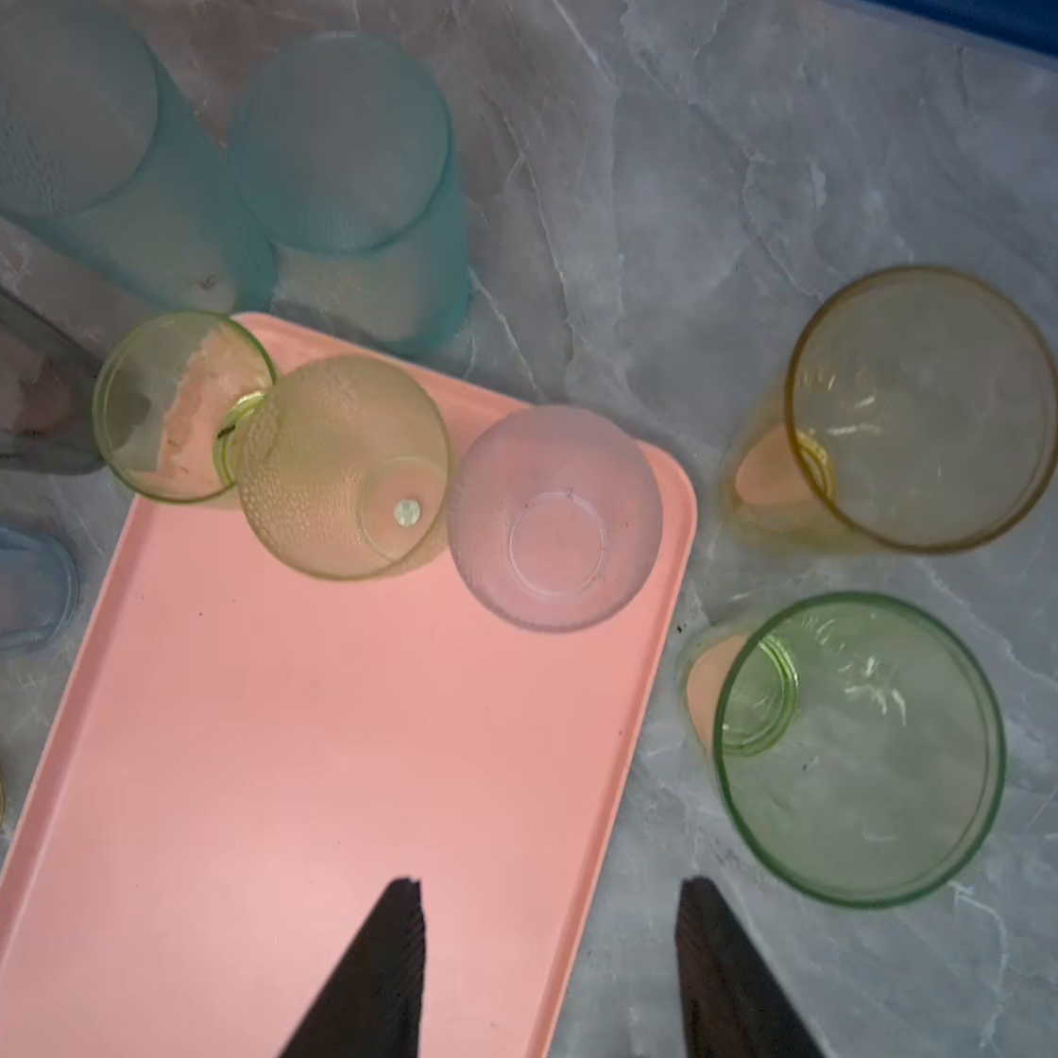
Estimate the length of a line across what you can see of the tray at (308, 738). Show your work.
Physical span: about 27.4 cm
Edges: (58, 713), (599, 869)
Apparent span = sqrt((599 - 58)^2 + (869 - 713)^2) = 563 px
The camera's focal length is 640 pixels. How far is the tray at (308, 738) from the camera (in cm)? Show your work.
Depth = focal length * physical span / apparent span = 640 * 27.4 / 563 = 31.1 cm
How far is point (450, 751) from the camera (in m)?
0.32
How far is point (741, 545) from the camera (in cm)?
32.8
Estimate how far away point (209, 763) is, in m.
0.32
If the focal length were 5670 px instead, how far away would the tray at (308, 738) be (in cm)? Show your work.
Depth = focal length * physical span / apparent span = 5670 * 27.4 / 563 = 275.9 cm
